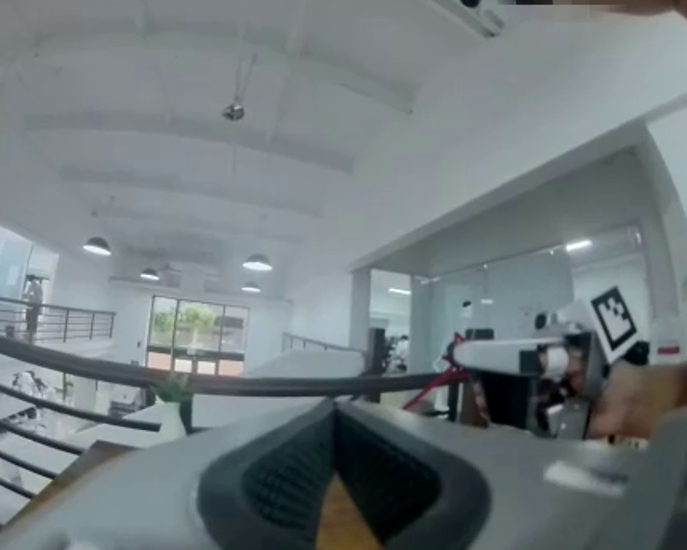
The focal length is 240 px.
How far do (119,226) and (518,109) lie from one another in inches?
288.84

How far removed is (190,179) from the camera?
385.4 centimetres

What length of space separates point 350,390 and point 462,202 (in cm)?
155.9

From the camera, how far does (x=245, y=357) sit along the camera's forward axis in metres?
5.689

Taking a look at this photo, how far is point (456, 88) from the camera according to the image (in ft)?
5.846

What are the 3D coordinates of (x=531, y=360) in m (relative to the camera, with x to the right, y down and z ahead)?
(0.161, 0.071, 0.173)

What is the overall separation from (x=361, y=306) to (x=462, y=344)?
12.657ft

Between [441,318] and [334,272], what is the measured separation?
2210 millimetres

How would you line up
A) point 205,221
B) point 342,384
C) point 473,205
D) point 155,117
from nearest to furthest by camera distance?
point 342,384 < point 473,205 < point 155,117 < point 205,221

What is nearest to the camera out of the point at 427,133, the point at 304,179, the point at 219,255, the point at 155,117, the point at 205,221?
the point at 427,133

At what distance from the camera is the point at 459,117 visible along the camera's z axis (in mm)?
1777

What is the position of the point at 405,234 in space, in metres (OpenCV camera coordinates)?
(0.630, -0.417, 2.436)

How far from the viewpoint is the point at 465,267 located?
13.163 ft

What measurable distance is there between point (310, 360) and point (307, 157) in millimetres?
2869

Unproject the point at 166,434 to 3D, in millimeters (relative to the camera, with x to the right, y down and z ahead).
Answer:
(-611, 562, 620)

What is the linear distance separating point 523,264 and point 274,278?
558.1 cm

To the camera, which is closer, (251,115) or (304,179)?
(251,115)

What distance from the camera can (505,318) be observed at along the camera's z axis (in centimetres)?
322.8

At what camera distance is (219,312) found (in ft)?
18.737

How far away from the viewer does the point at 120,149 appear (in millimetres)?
2725

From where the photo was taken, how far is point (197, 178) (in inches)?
150.70

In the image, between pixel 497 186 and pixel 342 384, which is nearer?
pixel 342 384
